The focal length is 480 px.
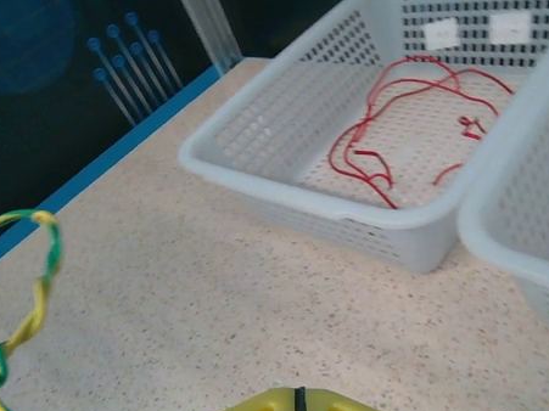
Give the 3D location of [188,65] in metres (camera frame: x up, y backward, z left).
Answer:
(0.241, -0.842, 0.148)

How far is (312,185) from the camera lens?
494 mm

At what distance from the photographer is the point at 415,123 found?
1.653 feet

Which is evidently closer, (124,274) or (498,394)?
(498,394)

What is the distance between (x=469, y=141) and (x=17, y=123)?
0.591 metres

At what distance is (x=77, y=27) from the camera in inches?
27.83

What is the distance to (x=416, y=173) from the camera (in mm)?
447

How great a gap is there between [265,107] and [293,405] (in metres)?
0.428

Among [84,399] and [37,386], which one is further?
[37,386]

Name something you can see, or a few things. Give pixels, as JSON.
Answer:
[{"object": "cable", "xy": [20, 335]}]

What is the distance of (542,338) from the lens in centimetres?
29.6

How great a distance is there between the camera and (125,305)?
469 mm

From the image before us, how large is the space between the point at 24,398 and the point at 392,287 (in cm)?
34.1

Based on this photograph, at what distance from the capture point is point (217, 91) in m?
0.766

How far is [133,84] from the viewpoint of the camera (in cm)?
78.3

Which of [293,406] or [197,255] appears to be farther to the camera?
[197,255]

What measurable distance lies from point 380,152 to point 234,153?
149 millimetres

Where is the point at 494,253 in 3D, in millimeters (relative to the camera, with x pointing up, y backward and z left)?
(-24, -235, -111)
